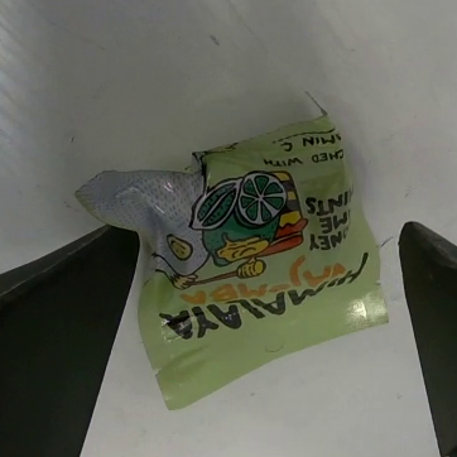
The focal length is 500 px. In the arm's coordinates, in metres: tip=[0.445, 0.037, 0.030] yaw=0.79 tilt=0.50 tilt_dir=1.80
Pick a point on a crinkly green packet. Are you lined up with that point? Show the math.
Crinkly green packet: pixel (264, 269)
Spot straight below the gripper: (267, 230)
Offset right in the image ≈ -0.001 m
Offset up in the image ≈ -0.014 m
Image right, in the arm's axes = (cos(yaw), sin(yaw)) = (cos(0.79), sin(0.79)) = (0.704, 0.710)
Image up, in the arm's axes = (-sin(yaw), cos(yaw)) = (-0.710, 0.704)
Move = offset right · image right + offset up · image up = -0.001 · (0.704, 0.710) + (-0.014) · (-0.710, 0.704) = (0.009, -0.011) m
Goal = tip + move = (0.445, 0.037) + (0.009, -0.011) = (0.454, 0.026) m
Distance to move = √(0.009² + (-0.011)²) = 0.014 m
Lined up (within 0.02 m)? 0.014 < 0.02, so yes
